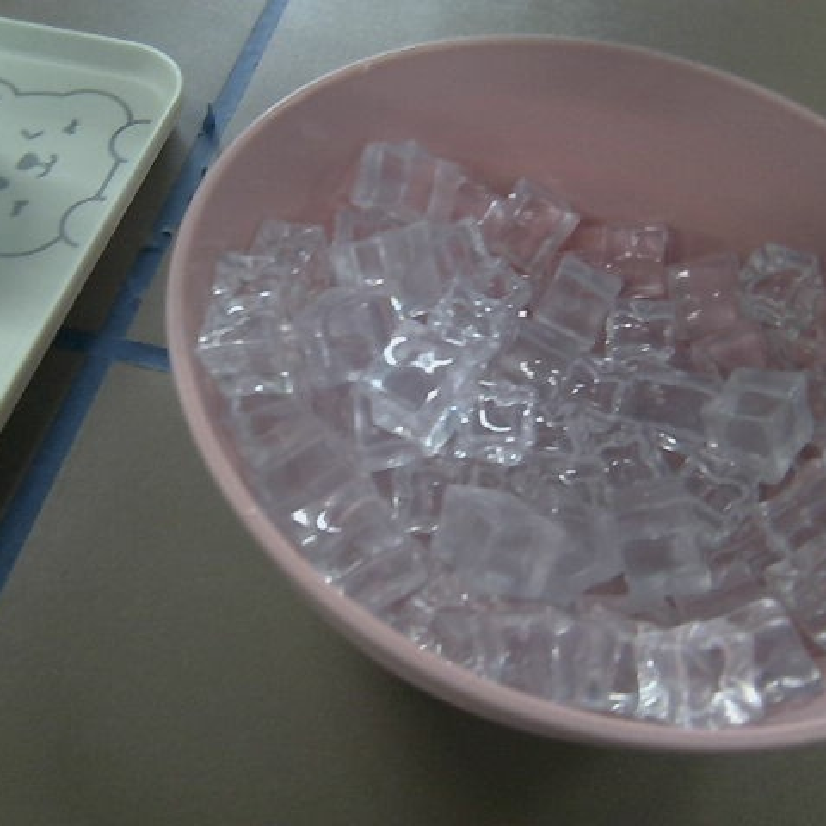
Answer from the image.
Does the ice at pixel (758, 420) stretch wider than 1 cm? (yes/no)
yes
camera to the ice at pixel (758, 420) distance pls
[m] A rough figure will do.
approx. 0.21 m
